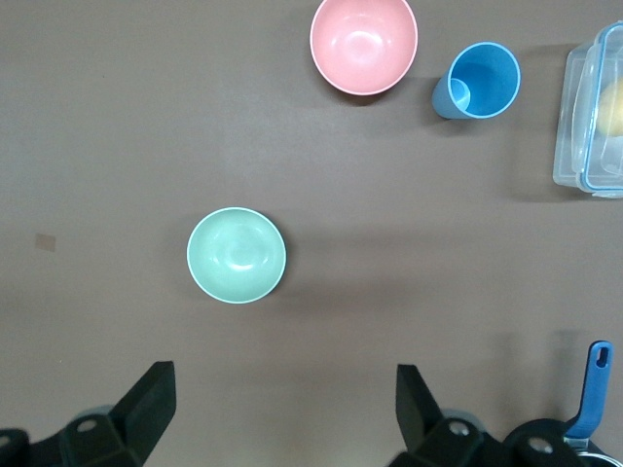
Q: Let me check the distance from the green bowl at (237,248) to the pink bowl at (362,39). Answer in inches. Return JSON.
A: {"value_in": 13.4}
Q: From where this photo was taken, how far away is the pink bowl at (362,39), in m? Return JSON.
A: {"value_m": 0.503}
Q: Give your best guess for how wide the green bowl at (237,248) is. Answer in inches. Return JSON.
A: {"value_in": 5.4}
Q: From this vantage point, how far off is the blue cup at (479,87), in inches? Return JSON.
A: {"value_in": 19.6}
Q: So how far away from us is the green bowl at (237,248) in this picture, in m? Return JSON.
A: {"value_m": 0.560}
